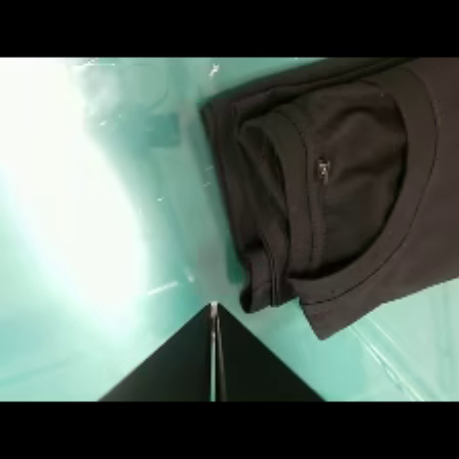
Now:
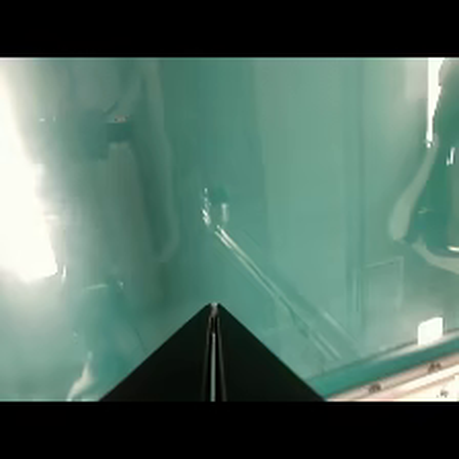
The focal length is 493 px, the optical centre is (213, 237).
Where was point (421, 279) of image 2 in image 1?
out of view
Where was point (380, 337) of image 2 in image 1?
out of view
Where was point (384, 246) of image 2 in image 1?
out of view
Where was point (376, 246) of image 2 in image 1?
out of view
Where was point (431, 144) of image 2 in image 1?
out of view
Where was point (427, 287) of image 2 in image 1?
out of view
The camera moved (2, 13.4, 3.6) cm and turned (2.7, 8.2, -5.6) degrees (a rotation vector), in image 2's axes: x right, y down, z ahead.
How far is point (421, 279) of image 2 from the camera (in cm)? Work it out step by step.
Same point in image 1: out of view, so can't triangulate
Depth by eye ≈ 46.0 cm
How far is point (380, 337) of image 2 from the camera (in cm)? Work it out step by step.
Same point in image 1: out of view, so can't triangulate
Depth by eye ≈ 47.1 cm
